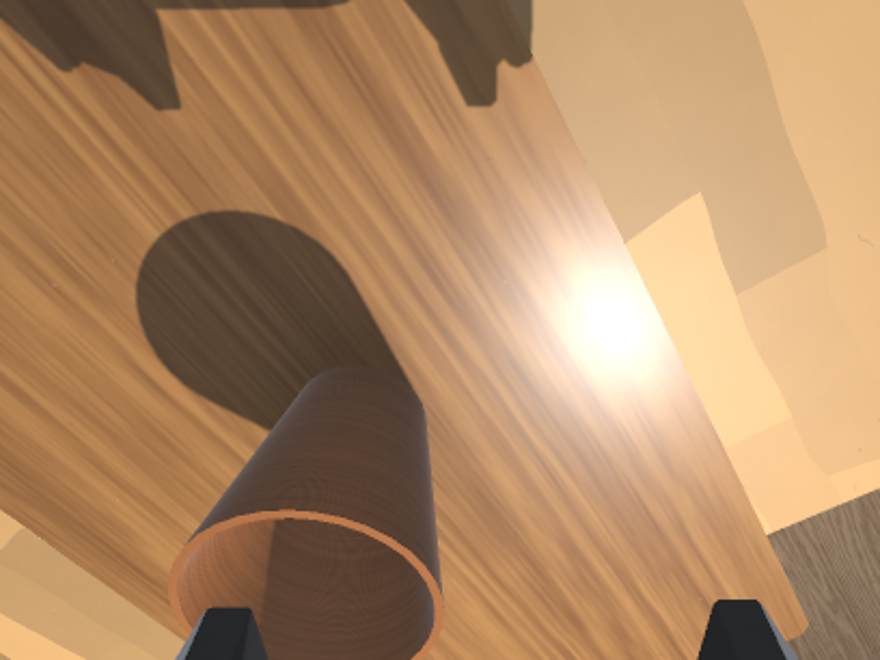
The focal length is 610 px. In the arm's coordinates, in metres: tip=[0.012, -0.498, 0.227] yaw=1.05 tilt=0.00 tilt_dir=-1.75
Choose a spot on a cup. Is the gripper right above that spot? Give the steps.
Cup: at (318, 570)
Where the gripper would land: (480, 305)
Gap right in the picture ≈ -0.069 m
Gap up in the picture ≈ -0.090 m
Picture right, in the arm's axes = (cos(yaw), sin(yaw)) = (cos(1.05), sin(1.05)) = (0.498, 0.867)
Picture up, in the arm's axes = (-sin(yaw), cos(yaw)) = (-0.867, 0.498)
Move = gap right × picture right + gap up × picture up = -0.069 × (0.498, 0.867) + (-0.090) × (-0.867, 0.498) = (0.044, -0.105) m
Goal = tip + move = (0.012, -0.498) + (0.044, -0.105) = (0.056, -0.603) m
Distance to move = √(0.044² + (-0.105)²) = 0.114 m
Lined up (within 0.02 m)? 0.114 ≥ 0.02, so no
